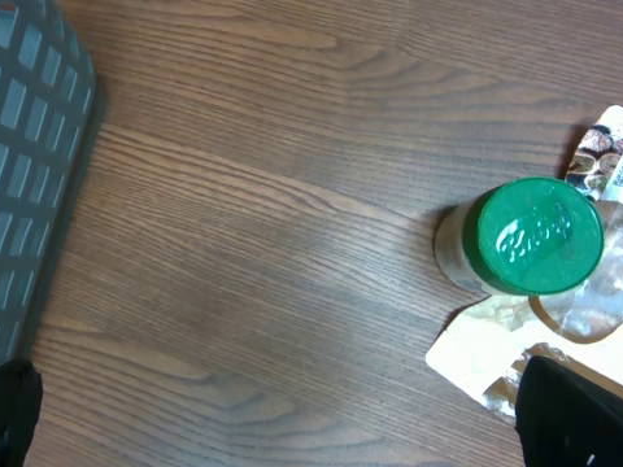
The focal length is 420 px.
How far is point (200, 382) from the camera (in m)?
0.321
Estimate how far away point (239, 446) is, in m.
0.312
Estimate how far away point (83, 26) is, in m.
0.367
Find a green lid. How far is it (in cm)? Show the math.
Location: (532, 231)
Edges: (533, 178), (533, 293)
Apparent size = 293 - 178 = 115 px
Real size ≈ 6.3 cm
Depth = focal length * real size / apparent size = 420 * 6.3 / 115 = 23.0 cm
